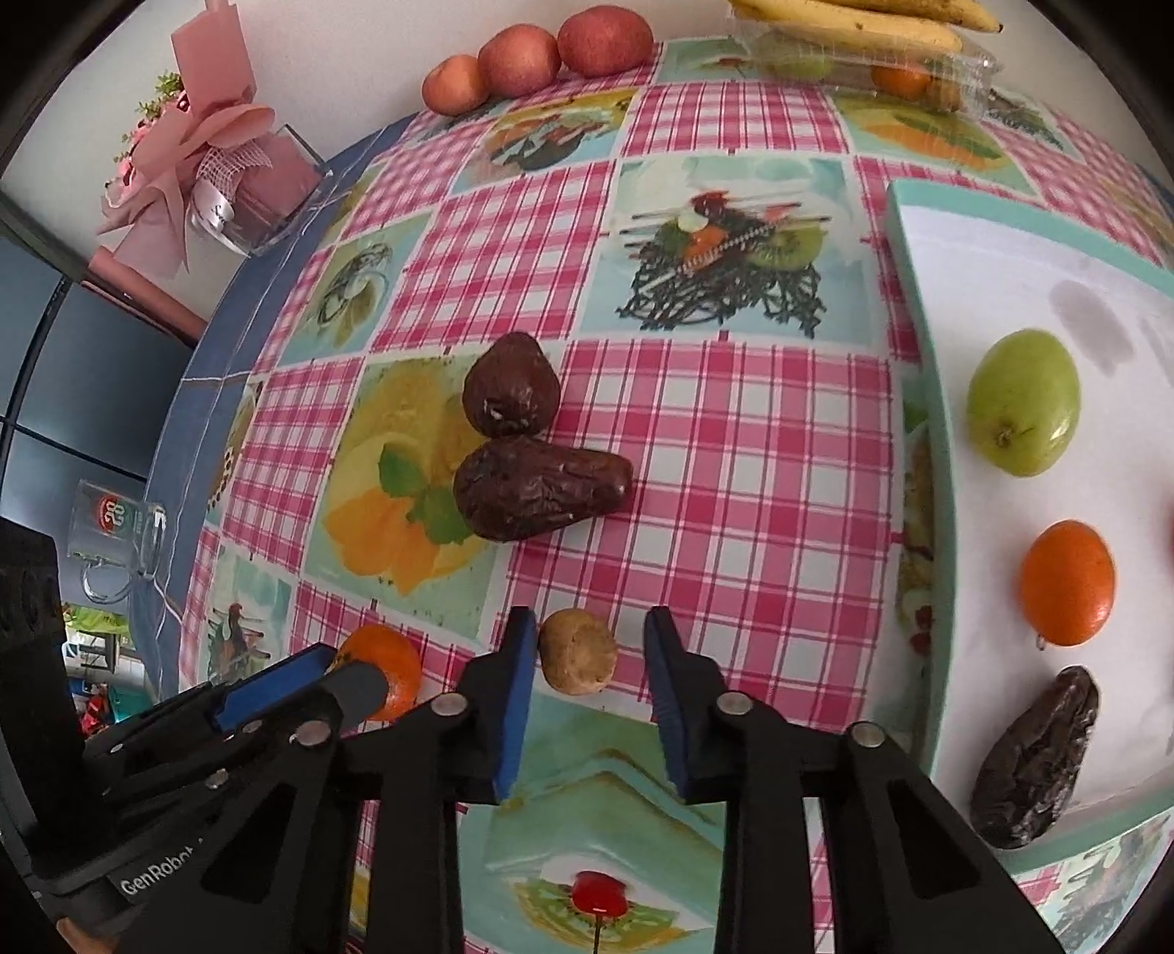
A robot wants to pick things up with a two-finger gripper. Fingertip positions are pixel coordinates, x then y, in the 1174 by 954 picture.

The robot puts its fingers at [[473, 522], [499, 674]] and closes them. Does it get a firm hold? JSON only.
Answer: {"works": false, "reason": "finger_hits_object"}

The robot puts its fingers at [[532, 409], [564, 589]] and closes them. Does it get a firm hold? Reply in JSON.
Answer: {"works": true}

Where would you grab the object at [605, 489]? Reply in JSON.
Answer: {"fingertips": [[538, 420], [574, 565]]}

